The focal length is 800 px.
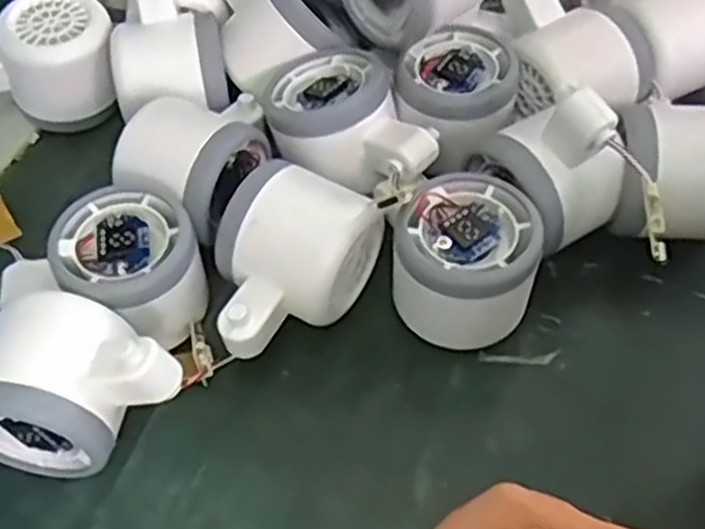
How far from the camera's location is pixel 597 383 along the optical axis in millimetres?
338

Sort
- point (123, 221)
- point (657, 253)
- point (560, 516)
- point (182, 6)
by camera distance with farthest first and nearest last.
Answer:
point (182, 6) → point (123, 221) → point (657, 253) → point (560, 516)

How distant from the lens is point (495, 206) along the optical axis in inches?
13.06

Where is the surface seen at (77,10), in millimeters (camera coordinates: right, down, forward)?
(-142, -131, 406)

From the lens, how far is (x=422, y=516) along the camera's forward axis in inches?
12.03

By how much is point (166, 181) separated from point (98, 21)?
11.8cm

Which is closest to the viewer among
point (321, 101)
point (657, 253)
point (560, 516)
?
point (560, 516)

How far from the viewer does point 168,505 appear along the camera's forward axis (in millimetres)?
311

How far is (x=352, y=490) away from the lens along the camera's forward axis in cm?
31.3

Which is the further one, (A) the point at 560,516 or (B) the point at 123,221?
(B) the point at 123,221

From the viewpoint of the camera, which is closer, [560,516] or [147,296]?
[560,516]

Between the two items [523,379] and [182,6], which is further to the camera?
[182,6]

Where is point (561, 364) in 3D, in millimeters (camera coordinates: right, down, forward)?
(89, 42, 343)

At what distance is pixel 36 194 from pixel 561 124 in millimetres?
260

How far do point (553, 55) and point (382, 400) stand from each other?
0.178 metres

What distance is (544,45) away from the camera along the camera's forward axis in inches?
14.84

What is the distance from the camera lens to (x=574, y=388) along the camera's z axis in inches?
13.27

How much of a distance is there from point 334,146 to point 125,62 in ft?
0.379

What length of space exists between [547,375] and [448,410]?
0.154 feet

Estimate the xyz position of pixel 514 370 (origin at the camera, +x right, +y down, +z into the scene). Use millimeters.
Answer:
(68, 45, 341)

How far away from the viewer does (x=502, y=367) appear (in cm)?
34.2

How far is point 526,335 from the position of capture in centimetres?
35.1

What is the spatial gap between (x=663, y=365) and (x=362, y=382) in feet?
0.420
